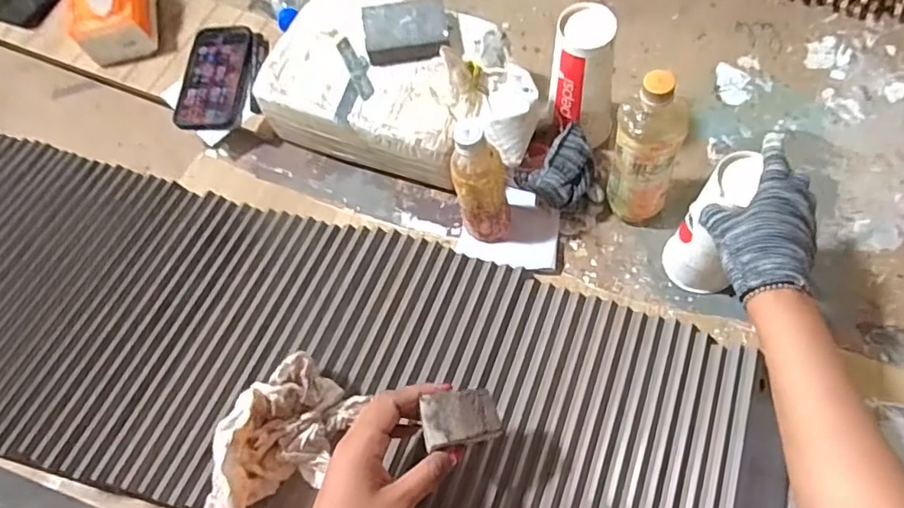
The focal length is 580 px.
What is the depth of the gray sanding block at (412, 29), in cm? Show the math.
Edge pixels: (363, 30), (452, 30)
Real span across the line of sight: about 10.5 cm
Span in the image = 452 - 363 = 89 px
Depth = focal length * real span / span in the image = 580 * 10.5 / 89 = 68.4 cm
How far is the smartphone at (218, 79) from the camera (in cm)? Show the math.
Edge pixels: (228, 26), (203, 131)
Real span across the line of sight: about 14.3 cm
Span in the image = sqrt((228 - 203)^2 + (131 - 26)^2) = 108 px
Depth = focal length * real span / span in the image = 580 * 14.3 / 108 = 76.8 cm
